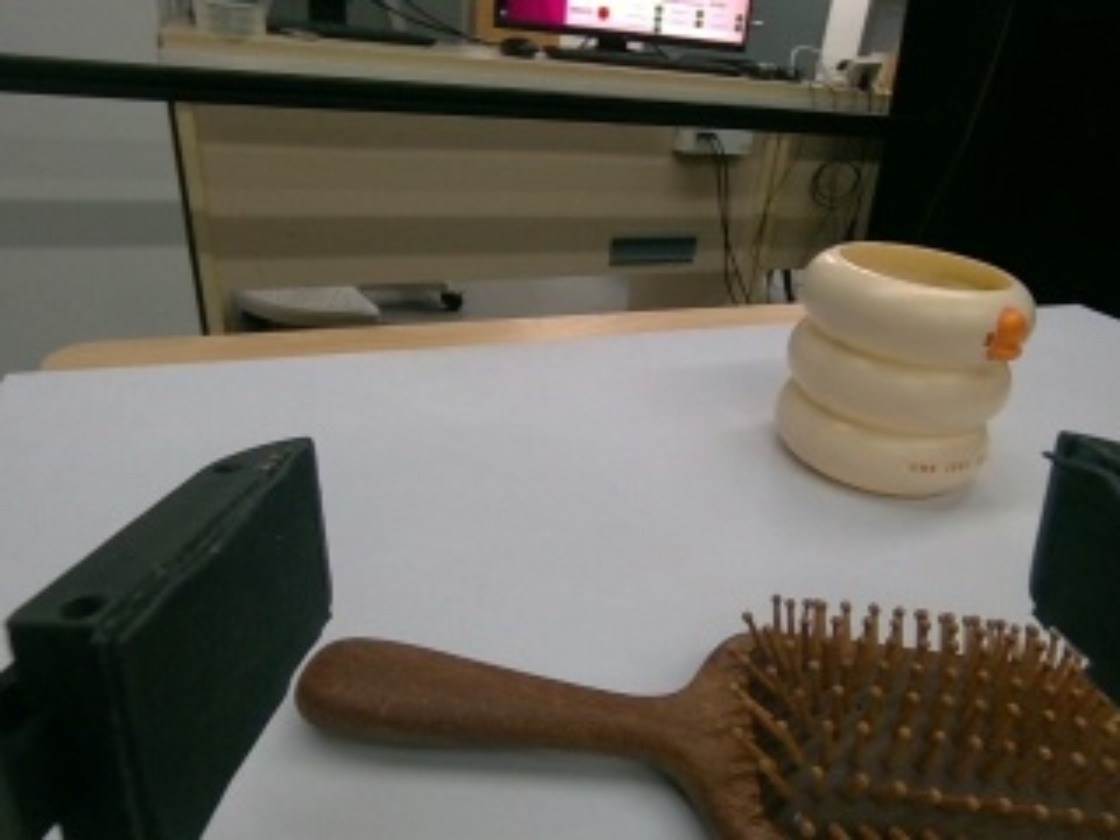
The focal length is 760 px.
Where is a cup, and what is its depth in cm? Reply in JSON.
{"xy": [904, 369], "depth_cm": 32.7}
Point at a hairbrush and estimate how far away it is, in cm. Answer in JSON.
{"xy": [768, 726], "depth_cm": 19.3}
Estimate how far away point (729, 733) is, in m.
0.198
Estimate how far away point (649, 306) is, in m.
1.758
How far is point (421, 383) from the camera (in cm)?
41.6
